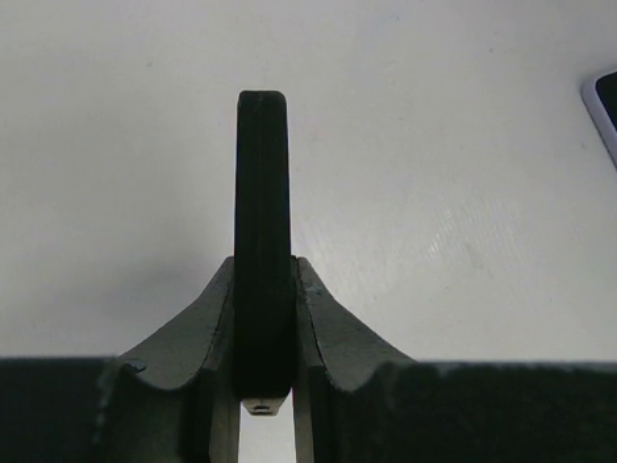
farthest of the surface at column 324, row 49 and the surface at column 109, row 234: the surface at column 324, row 49
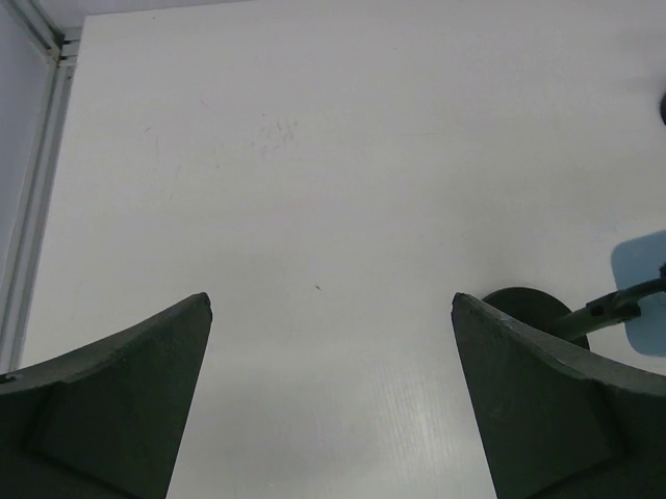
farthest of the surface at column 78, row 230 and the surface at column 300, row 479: the surface at column 78, row 230
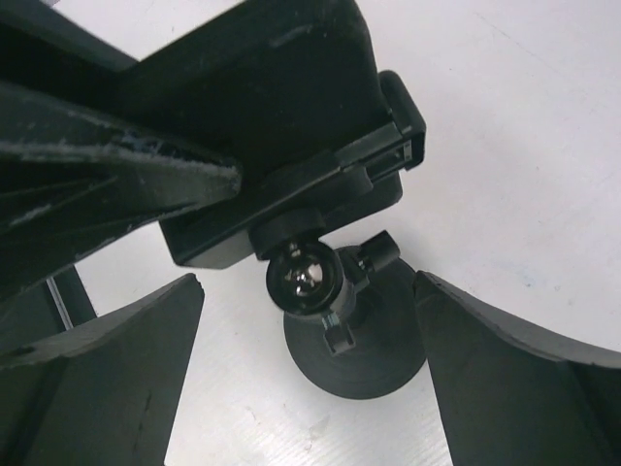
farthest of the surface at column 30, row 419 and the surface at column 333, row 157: the surface at column 333, row 157
